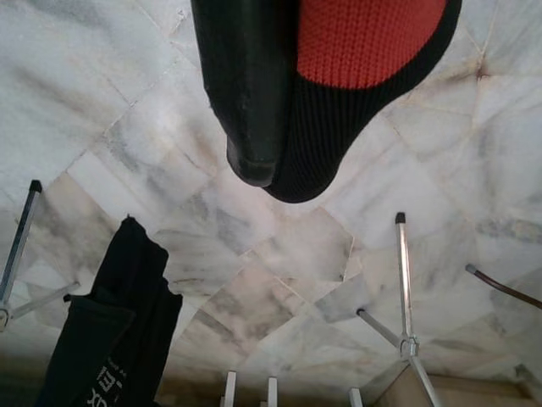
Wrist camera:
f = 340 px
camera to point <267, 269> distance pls Approximately 112.9 centimetres.
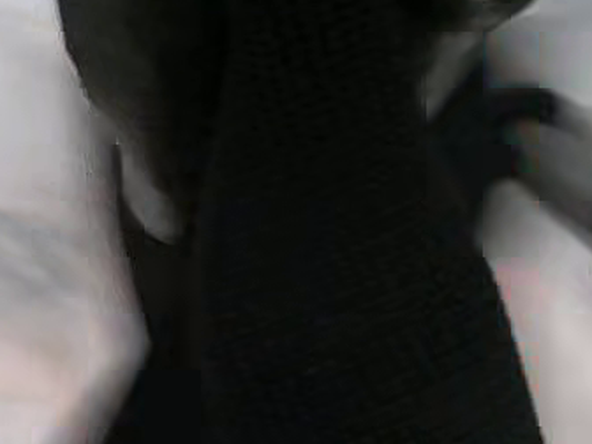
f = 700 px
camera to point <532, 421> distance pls Approximately 6.4 centimetres.
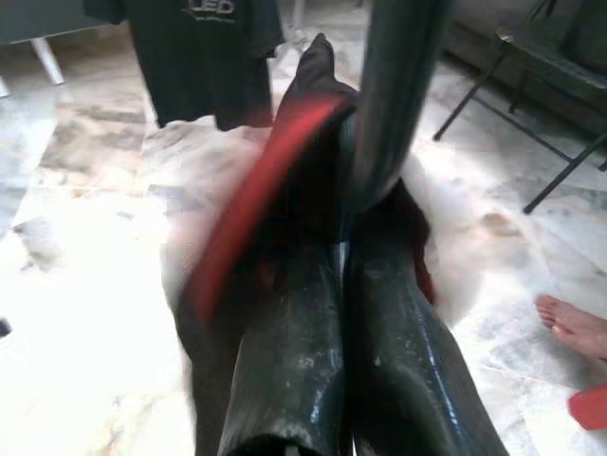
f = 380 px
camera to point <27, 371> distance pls Approximately 77.8 centimetres.
